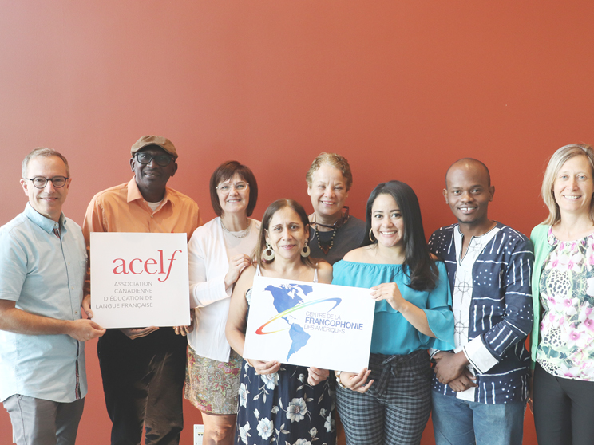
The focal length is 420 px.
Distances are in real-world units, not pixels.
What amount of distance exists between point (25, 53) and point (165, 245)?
1714mm

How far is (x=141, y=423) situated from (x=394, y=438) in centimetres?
135

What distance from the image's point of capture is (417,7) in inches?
96.8

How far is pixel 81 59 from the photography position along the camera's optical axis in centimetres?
272

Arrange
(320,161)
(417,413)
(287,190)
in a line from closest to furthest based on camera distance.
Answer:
1. (417,413)
2. (320,161)
3. (287,190)

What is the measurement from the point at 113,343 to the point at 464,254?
1750 millimetres

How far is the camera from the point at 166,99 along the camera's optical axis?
105 inches

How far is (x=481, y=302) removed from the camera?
5.60 ft

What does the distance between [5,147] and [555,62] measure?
3377mm

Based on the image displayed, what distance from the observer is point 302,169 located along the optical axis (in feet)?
8.54

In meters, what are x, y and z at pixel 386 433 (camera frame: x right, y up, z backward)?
(0.38, -0.88, -1.75)

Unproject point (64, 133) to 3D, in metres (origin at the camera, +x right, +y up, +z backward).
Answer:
(-1.45, 0.56, -2.75)

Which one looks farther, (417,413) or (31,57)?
(31,57)

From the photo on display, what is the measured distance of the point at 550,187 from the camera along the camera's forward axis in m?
1.71

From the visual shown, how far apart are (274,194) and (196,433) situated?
5.28 feet

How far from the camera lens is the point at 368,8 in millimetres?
2503

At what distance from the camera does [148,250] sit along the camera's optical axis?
2.06 metres

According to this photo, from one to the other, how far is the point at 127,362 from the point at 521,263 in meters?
1.92

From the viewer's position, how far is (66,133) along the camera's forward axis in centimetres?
275

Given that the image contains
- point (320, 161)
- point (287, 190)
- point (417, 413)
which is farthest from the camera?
point (287, 190)

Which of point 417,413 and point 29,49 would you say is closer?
point 417,413

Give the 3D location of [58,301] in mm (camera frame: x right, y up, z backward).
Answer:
(-1029, -344, -1894)

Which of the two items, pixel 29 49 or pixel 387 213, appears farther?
pixel 29 49
